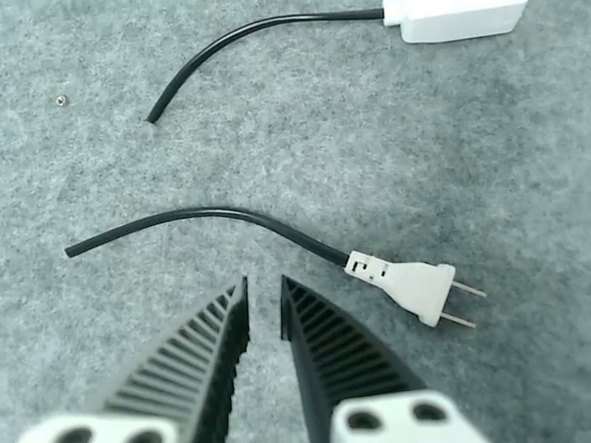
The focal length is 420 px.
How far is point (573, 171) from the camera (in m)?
0.152
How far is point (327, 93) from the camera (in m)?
0.167
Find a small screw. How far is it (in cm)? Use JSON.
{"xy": [60, 101], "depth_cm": 18.3}
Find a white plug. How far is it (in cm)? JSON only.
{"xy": [426, 20], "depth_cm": 15.2}
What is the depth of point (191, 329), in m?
0.100
